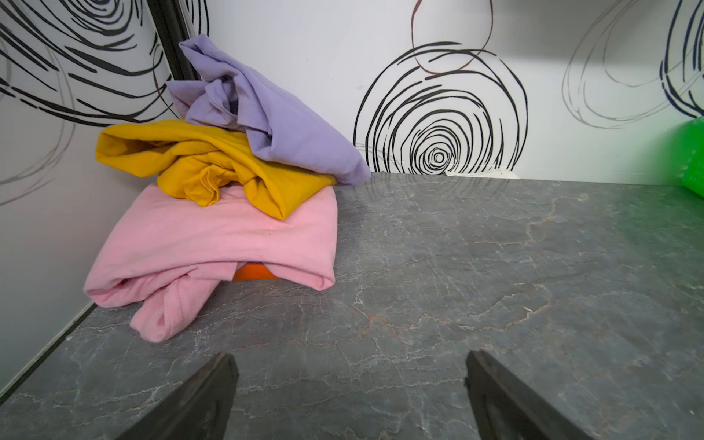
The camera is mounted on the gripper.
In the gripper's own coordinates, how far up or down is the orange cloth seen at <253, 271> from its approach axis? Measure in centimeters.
For the arm to point straight at the orange cloth seen at <253, 271>, its up/down shift in the tool frame is 6.3 centimeters down.

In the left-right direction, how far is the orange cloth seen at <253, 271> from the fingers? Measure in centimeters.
The sideways correction needed to align the end effector with the orange cloth seen at <253, 271> is 9.6 centimeters to the left.

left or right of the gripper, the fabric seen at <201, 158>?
Compared with the jaws, the fabric seen at <201, 158> is off to the left.

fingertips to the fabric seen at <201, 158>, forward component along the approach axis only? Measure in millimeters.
Along the gripper's pointing direction, the fabric seen at <201, 158> lies ahead of the fingertips by 170 millimeters.

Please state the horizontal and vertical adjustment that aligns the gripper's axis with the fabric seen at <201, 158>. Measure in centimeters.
To line the gripper up with the fabric seen at <201, 158> in its own frame, it should move 13.9 centimeters to the left and 3.4 centimeters up.

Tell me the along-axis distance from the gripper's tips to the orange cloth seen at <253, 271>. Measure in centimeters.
The along-axis distance from the fingertips to the orange cloth seen at <253, 271> works out to 13.6 centimeters.

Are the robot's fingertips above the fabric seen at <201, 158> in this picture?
No.

